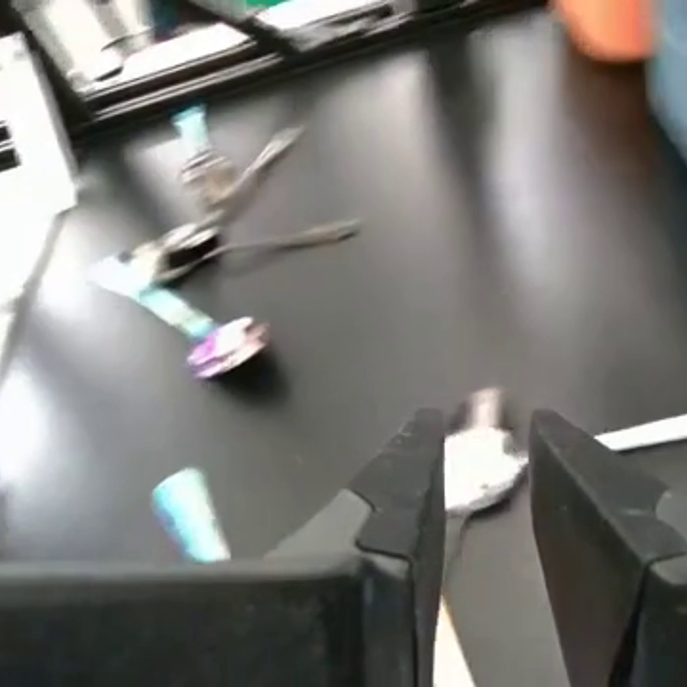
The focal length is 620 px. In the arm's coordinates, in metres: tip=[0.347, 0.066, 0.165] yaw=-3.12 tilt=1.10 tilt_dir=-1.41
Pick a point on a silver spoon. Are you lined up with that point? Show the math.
Silver spoon: at (478, 464)
Spot straight below the gripper: (569, 681)
Error right in the picture ≈ -0.027 m
Error up in the picture ≈ 0.088 m
Picture right, in the arm's axes = (cos(yaw), sin(yaw)) = (cos(-3.12), sin(-3.12)) = (-1.000, -0.022)
Picture up, in the arm's axes = (-sin(yaw), cos(yaw)) = (0.022, -1.000)
Move = error right × picture right + error up × picture up = -0.027 × (-1.000, -0.022) + 0.088 × (0.022, -1.000) = (0.029, -0.087) m
Target = tip + move = (0.347, 0.066) + (0.029, -0.087) = (0.376, -0.021) m
Distance to move = √(0.029² + (-0.087)²) = 0.092 m
Lined up (within 0.02 m)? 0.092 ≥ 0.02, so no
